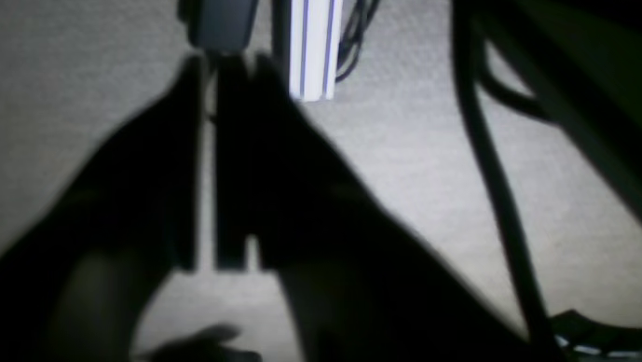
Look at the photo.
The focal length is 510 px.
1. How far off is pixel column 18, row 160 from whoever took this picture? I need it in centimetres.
Approx. 71.6 centimetres.
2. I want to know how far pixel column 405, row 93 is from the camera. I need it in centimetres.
Approx. 74.6 centimetres.
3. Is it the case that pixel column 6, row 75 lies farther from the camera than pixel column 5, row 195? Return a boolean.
False
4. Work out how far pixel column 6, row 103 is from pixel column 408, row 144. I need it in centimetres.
Approx. 59.8 centimetres.
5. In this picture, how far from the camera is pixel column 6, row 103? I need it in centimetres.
Approx. 63.9 centimetres.
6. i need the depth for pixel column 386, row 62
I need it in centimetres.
Approx. 70.1 centimetres.
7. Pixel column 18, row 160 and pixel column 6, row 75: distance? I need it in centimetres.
Approx. 16.3 centimetres.
